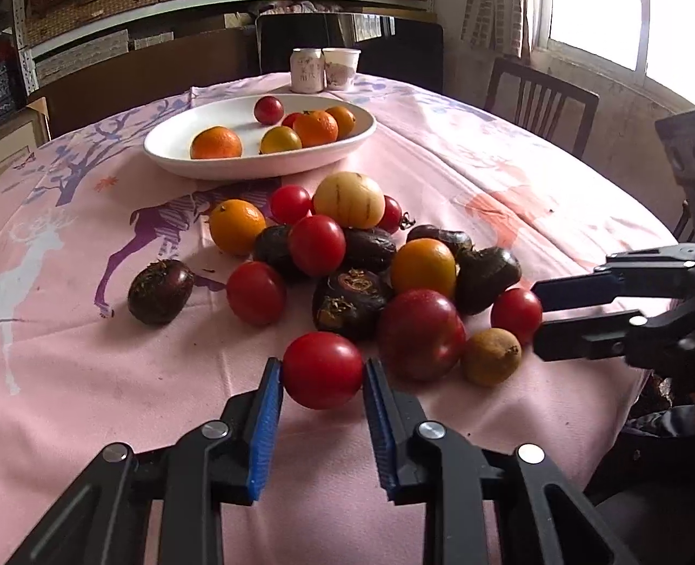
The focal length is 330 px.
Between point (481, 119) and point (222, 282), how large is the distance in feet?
1.575

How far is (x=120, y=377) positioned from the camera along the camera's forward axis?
0.452 ft

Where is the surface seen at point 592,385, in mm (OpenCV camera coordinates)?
(130, 53, 134)

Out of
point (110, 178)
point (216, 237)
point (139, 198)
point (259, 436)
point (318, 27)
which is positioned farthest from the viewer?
point (318, 27)

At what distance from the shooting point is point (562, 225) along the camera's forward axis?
254mm

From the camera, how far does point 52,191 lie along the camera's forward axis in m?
0.287

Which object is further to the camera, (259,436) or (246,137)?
(246,137)

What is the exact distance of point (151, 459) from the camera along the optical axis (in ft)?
0.216

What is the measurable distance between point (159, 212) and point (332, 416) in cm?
22.5

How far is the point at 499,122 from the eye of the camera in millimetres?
463

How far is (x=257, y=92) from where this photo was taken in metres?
0.560

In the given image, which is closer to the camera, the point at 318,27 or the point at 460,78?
the point at 318,27

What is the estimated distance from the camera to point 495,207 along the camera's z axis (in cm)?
26.8

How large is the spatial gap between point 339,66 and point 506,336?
599 mm

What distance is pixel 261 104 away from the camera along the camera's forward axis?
369 mm

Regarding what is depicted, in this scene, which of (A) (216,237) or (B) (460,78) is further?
(B) (460,78)

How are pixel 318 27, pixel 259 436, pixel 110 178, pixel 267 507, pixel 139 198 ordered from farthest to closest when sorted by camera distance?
pixel 318 27 → pixel 110 178 → pixel 139 198 → pixel 267 507 → pixel 259 436

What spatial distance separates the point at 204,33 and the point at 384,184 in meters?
1.210

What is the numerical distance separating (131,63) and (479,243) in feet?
4.362

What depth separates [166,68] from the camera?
0.922m

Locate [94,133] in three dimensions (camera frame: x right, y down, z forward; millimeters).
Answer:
(-472, -287, 446)

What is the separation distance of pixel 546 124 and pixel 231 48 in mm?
1152

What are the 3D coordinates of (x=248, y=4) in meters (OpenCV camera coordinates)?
(-0.399, -1.218, 1.019)
